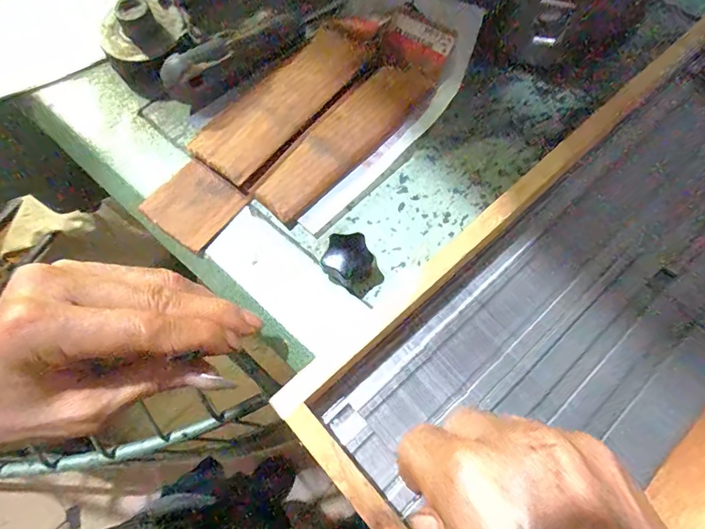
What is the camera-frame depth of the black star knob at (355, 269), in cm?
26.2
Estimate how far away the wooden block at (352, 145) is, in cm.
30.0
